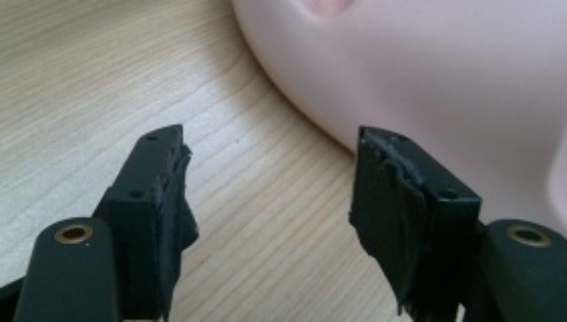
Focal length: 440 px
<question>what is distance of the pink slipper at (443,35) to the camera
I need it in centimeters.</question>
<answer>15.0</answer>
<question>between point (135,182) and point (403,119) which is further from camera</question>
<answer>point (403,119)</answer>
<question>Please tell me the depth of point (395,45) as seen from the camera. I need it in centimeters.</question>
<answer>15.2</answer>
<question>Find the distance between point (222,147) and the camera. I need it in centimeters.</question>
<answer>17.1</answer>
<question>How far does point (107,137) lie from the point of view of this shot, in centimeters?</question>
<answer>15.4</answer>
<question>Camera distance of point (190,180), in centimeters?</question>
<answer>16.1</answer>
